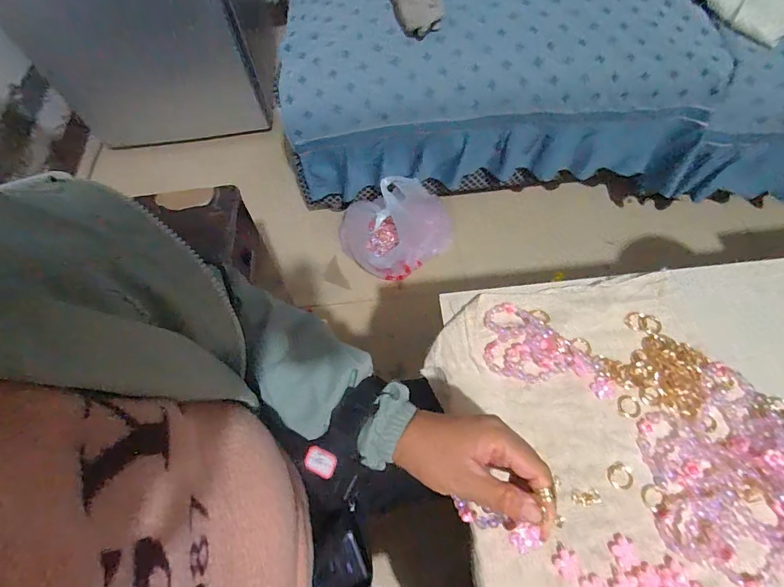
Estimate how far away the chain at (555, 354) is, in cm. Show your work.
Endpoints: (483, 354), (614, 386)
Physical span ≈ 14.5 cm
Apparent span = sqrt((614 - 483)^2 + (386 - 354)^2) = 135 px
Focal length ≈ 410 px
Depth = focal length * physical span / apparent span = 410 * 14.5 / 135 = 44.0 cm
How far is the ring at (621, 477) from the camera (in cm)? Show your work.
Endpoints: (620, 461), (620, 489)
Physical span ≈ 2.8 cm
Apparent span = 489 - 461 = 28 px
Depth = focal length * physical span / apparent span = 410 * 2.8 / 28 = 41.0 cm
